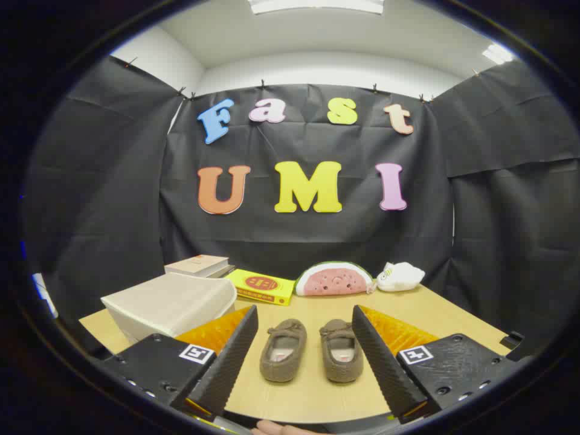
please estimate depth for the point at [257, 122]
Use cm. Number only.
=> 107.0
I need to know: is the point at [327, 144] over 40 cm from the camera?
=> Yes.
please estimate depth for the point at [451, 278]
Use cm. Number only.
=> 85.1
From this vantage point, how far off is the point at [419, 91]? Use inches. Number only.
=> 37.1
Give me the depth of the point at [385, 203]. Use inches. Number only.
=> 38.4
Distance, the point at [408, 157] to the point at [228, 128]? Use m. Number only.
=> 1.143
